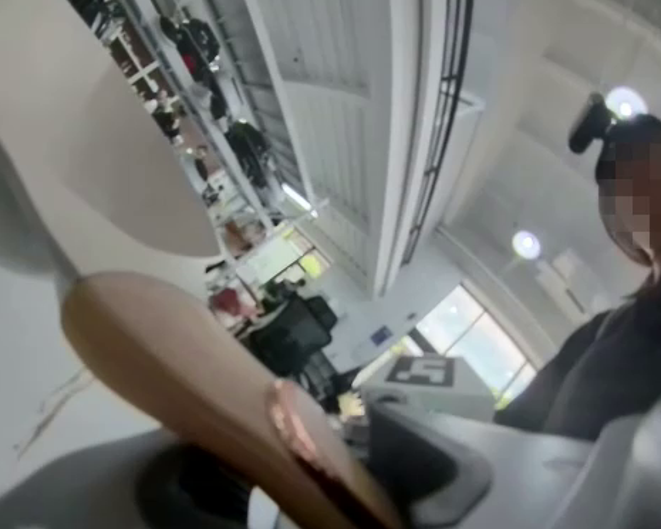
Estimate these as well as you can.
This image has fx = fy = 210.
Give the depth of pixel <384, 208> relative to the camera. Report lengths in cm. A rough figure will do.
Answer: It's roughly 237 centimeters from the lens.
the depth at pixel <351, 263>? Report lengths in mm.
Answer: Around 5111 millimeters.
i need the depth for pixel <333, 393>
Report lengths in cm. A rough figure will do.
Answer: It's 355 centimeters away.
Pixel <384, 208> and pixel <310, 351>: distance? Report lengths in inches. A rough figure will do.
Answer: Somewhere around 67 inches.
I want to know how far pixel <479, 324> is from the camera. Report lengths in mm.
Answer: It's about 4434 millimeters away.
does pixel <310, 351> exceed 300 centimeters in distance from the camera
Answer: nope
